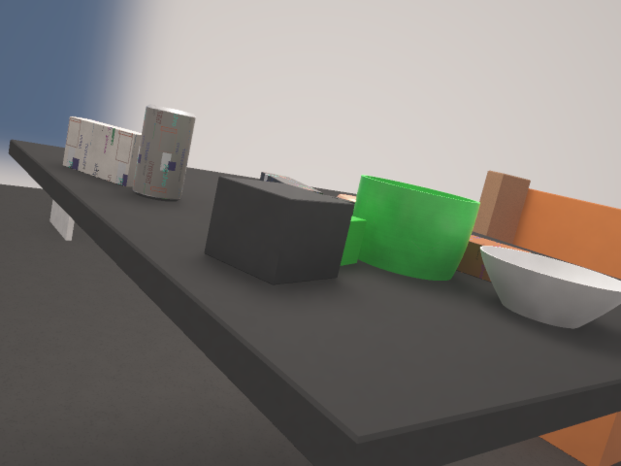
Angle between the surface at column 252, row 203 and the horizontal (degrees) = 90 degrees
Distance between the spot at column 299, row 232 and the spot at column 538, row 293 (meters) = 0.235 meters
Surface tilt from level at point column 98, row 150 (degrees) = 90 degrees
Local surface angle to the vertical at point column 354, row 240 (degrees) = 0 degrees
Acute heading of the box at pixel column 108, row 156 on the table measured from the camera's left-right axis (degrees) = 31 degrees
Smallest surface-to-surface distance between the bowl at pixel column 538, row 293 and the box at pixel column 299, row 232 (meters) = 0.147 meters
